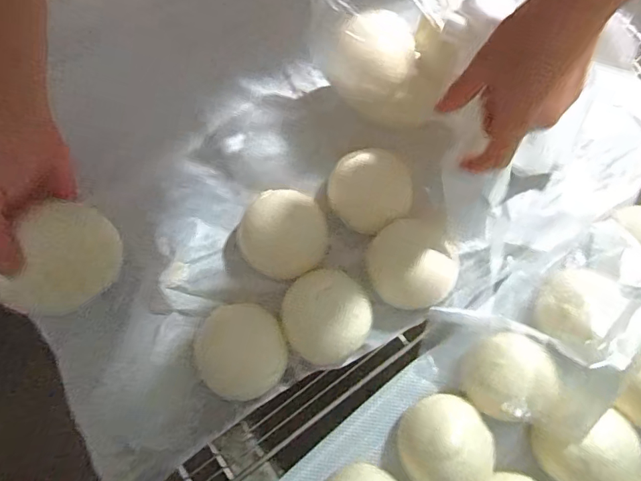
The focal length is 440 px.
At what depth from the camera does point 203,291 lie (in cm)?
44.0

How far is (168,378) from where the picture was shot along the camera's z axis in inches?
16.45

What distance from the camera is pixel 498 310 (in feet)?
1.406

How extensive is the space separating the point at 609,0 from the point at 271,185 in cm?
31.9

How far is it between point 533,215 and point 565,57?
21.8 centimetres

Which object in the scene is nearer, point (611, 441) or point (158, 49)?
point (611, 441)

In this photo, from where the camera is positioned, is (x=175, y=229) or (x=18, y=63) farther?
(x=175, y=229)

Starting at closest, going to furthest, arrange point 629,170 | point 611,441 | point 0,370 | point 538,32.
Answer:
point 538,32, point 611,441, point 629,170, point 0,370

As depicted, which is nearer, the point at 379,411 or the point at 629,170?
the point at 379,411

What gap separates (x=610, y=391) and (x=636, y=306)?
0.078 m

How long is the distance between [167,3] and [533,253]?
0.501m

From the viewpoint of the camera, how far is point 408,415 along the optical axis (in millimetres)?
410

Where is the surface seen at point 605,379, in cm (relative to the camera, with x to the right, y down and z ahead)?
(24.2, 11.8, 35.9)

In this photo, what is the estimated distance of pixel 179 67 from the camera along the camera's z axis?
49.9cm

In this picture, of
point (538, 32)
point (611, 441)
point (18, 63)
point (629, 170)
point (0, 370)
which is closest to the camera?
point (538, 32)

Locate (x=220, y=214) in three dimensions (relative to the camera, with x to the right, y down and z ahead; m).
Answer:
(-0.105, -0.028, 0.460)

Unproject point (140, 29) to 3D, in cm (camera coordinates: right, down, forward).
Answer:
(-20.6, -24.1, 50.8)

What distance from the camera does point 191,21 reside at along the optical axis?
0.516 metres

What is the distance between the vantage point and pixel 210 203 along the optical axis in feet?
1.511

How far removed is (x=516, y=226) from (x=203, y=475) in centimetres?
39.8

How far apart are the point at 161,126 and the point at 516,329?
16.44 inches

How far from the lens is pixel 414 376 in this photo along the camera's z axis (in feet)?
1.394

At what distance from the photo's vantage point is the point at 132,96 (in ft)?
1.598
